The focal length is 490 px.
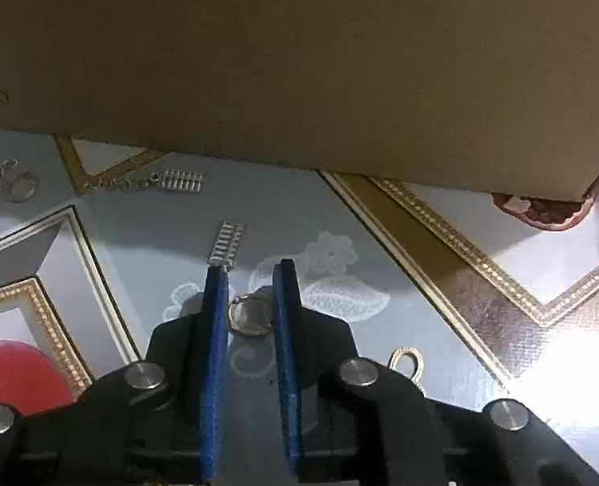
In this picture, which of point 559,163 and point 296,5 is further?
point 559,163

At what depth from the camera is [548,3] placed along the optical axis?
8.4 cm

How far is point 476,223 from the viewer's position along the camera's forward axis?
142 millimetres

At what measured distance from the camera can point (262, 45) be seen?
0.360 ft

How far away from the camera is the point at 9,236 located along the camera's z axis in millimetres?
143

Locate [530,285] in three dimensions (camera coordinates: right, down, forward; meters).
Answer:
(0.067, 0.014, 0.131)

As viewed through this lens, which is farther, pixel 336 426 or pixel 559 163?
pixel 559 163

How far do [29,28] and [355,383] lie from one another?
0.12m

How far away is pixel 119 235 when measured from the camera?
0.468ft

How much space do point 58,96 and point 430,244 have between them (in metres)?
0.13

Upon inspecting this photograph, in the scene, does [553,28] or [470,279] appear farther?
[470,279]

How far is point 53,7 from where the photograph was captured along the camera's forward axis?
0.11 m

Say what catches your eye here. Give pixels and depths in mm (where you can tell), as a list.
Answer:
- ladder-like bar pendant (226, 243): 141 mm
- ring pendant (248, 318)

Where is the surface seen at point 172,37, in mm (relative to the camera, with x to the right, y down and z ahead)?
(-31, -51, 112)

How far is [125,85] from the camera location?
13.1 cm

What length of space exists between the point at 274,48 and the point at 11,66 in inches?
3.55

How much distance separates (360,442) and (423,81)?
82mm

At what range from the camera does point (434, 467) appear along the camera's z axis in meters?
0.06
